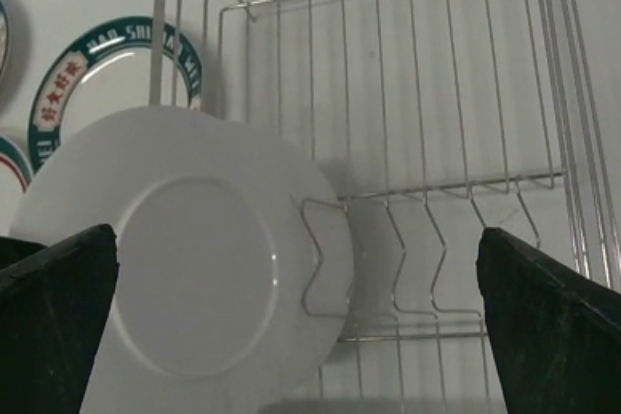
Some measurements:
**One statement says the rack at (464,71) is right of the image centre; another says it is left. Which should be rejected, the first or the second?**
the second

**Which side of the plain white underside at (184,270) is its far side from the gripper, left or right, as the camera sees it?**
left

